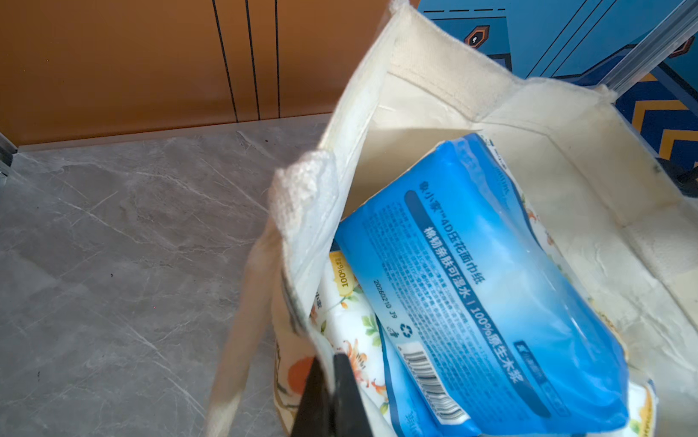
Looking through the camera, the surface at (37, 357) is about 0.287 m away.
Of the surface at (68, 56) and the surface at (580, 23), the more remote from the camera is the surface at (580, 23).
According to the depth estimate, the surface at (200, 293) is 0.342 m from the camera.
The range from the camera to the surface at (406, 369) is 0.174 m.
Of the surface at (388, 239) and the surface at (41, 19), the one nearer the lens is the surface at (388, 239).
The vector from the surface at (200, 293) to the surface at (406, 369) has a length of 0.271 m.
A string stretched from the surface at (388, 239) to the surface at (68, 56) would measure 0.441 m.
